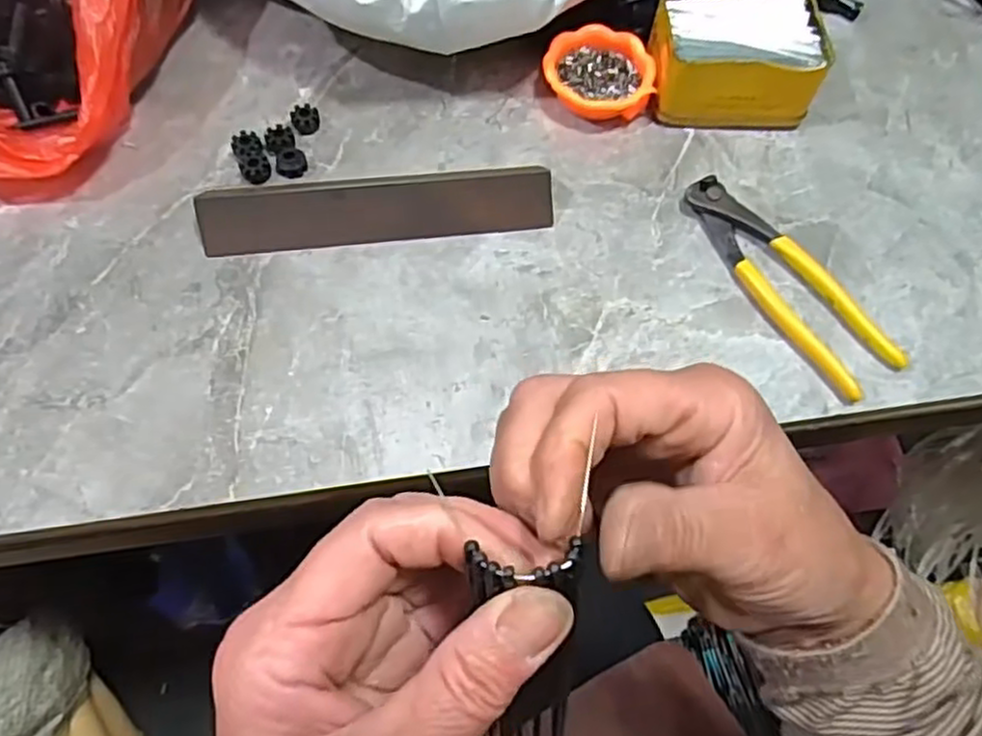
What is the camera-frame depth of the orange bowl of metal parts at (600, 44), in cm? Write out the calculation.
Edge pixels: (541, 71), (656, 71)
Actual size across the line of sight ≈ 8.1 cm
Apparent size = 656 - 541 = 115 px
Focal length ≈ 730 px
Depth = focal length · actual size / apparent size = 730 · 8.1 / 115 = 51.4 cm
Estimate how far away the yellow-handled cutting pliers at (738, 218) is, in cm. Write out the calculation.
Edge pixels: (712, 175), (894, 370)
Actual size across the line of sight ≈ 16.6 cm
Apparent size = √((894 - 712)² + (370 - 175)²) = 267 px
Depth = focal length · actual size / apparent size = 730 · 16.6 / 267 = 45.4 cm
